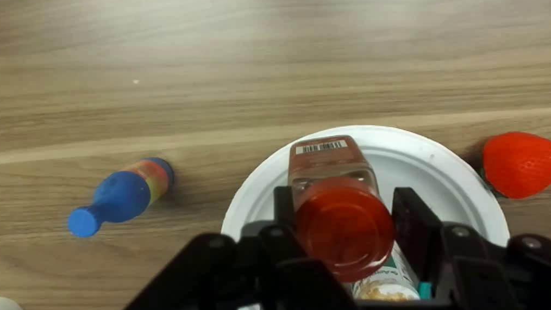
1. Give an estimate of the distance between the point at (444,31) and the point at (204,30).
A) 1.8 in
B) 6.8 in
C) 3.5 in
B
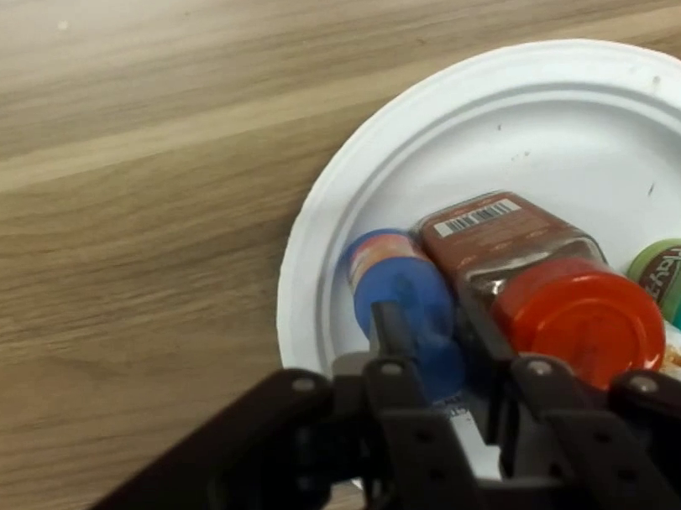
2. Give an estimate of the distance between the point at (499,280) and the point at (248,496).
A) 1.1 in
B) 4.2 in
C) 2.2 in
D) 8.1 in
B
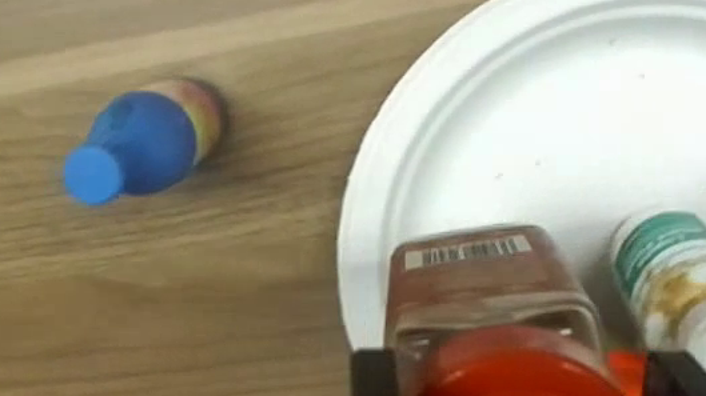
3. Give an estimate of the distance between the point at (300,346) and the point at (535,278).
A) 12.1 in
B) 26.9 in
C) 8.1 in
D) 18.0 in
C
